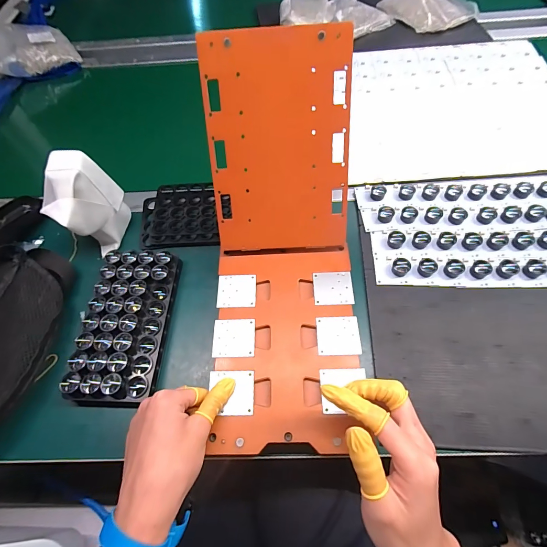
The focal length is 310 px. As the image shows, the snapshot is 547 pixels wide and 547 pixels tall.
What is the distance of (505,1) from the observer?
1.225 m

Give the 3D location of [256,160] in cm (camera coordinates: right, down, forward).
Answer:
(-2.0, -13.3, 36.6)

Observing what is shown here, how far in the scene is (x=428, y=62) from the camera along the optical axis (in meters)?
0.635

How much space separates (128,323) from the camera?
14.96 inches

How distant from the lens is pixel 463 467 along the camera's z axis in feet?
2.421

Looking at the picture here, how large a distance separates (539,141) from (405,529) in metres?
0.601

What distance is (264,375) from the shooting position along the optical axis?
1.120 feet

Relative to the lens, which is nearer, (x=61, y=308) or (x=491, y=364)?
(x=491, y=364)

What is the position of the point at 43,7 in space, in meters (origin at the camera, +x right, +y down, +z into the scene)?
(-0.635, -0.737, 0.866)

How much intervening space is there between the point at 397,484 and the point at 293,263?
0.254m

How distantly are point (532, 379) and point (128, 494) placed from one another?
423 millimetres

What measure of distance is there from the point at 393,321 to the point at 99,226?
41.6 centimetres

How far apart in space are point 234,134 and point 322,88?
0.106 m

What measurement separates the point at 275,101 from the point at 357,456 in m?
0.343

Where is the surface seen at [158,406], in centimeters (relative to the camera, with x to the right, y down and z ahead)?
(-10.4, 12.0, 28.4)

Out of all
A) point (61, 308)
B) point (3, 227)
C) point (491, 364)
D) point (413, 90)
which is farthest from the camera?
point (413, 90)

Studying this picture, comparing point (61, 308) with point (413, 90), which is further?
point (413, 90)

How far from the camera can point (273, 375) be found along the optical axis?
341 millimetres

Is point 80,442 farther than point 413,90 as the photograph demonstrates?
No

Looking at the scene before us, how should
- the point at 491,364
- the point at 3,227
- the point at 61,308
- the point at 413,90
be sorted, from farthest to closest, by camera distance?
the point at 413,90
the point at 3,227
the point at 61,308
the point at 491,364

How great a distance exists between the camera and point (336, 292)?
0.383 m

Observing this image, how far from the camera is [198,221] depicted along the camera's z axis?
0.472m

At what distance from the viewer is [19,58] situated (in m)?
0.684
